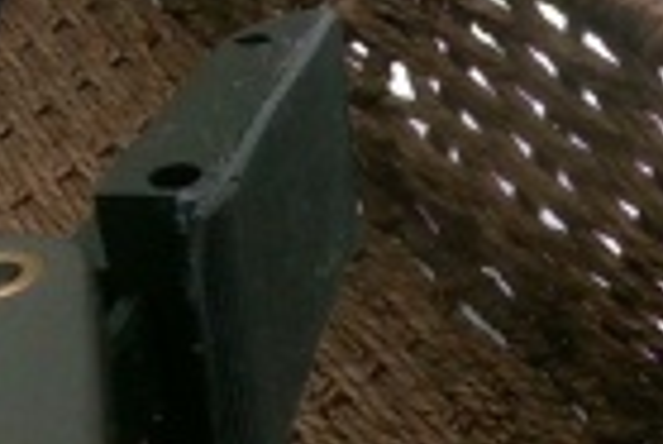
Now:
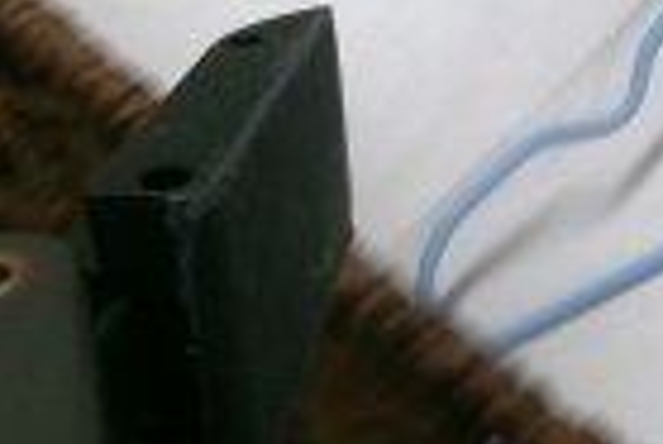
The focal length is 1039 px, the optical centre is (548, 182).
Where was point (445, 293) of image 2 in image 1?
hidden
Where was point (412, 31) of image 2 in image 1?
out of view
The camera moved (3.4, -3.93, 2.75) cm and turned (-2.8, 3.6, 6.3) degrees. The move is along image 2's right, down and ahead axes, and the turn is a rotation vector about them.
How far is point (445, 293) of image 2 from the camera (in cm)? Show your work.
Match in image 1: hidden, so can't triangulate
Depth by eye ~ 24.8 cm
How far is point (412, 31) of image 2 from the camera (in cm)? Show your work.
Match in image 1: out of view, so can't triangulate
Depth by eye ~ 29.6 cm
